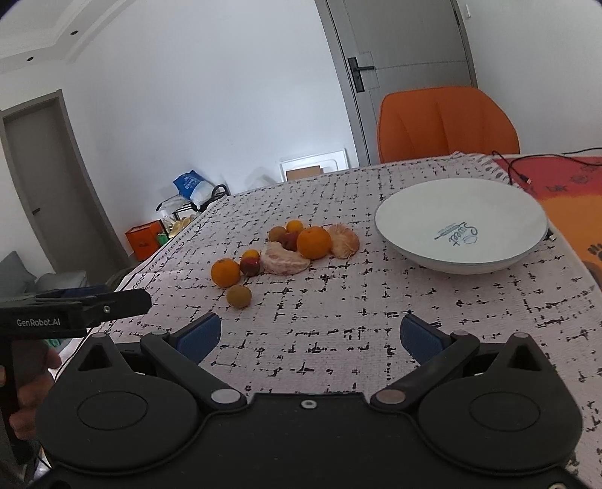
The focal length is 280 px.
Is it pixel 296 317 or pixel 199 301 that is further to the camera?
pixel 199 301

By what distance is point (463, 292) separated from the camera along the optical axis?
0.23 meters

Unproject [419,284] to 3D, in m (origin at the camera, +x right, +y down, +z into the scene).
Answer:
(0.107, 0.035, 0.257)

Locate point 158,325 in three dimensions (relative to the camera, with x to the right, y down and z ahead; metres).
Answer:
(-0.189, 0.096, 0.306)

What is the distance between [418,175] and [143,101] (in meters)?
2.28

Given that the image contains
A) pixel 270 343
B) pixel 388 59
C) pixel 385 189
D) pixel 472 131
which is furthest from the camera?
pixel 388 59

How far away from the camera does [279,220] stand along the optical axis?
0.47 m

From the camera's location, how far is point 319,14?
1.29 m

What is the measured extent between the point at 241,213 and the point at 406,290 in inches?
15.76

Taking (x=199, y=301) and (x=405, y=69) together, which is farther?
(x=405, y=69)

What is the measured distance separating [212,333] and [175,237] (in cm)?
51.7

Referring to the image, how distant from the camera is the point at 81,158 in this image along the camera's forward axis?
193.5 centimetres

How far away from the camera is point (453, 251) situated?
0.28 meters

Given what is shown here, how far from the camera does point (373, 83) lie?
1.49 metres

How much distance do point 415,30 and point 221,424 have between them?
1.93 m

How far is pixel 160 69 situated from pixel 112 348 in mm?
2350

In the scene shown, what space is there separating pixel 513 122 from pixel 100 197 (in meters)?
3.31

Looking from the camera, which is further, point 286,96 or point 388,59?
point 286,96

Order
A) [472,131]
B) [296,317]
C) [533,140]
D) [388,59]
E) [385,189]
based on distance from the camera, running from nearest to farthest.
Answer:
[296,317] → [385,189] → [472,131] → [533,140] → [388,59]

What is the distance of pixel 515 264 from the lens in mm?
232

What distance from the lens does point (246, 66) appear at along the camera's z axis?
1555 millimetres

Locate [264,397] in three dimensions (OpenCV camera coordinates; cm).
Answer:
(-1.0, 3.4, 5.7)

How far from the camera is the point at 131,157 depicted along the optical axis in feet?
6.76
